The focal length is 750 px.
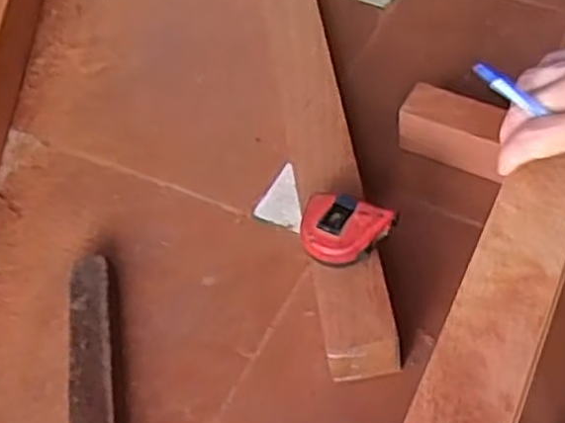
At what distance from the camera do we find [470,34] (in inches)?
32.05

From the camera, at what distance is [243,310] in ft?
2.12

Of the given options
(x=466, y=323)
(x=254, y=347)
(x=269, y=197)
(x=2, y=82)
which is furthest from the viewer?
(x=2, y=82)

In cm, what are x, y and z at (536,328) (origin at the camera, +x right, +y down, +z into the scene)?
(14.9, 6.9, 42.1)

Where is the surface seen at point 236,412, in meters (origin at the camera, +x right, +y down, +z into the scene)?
(-0.034, 0.158, 0.595)

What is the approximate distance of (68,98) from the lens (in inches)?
32.55

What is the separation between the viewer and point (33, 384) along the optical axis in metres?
0.63

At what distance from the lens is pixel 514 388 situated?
403mm

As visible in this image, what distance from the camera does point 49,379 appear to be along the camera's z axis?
0.63m

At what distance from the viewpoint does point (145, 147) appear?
2.524ft

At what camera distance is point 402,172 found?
0.70m

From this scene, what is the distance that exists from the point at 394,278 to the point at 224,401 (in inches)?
6.75

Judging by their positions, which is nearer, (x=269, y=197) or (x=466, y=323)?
(x=466, y=323)

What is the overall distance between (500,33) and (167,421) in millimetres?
527

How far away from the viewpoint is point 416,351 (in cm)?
59.4

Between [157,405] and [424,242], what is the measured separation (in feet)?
0.85

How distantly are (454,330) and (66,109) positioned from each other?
524mm

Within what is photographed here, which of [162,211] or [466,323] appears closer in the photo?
[466,323]

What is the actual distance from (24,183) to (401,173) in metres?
0.35

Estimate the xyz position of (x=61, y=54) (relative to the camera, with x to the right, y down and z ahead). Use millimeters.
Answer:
(-222, -161, 863)

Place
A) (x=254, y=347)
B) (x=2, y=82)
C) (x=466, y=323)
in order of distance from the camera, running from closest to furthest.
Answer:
(x=466, y=323) → (x=254, y=347) → (x=2, y=82)

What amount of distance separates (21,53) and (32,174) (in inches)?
5.85

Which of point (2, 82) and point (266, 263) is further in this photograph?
point (2, 82)
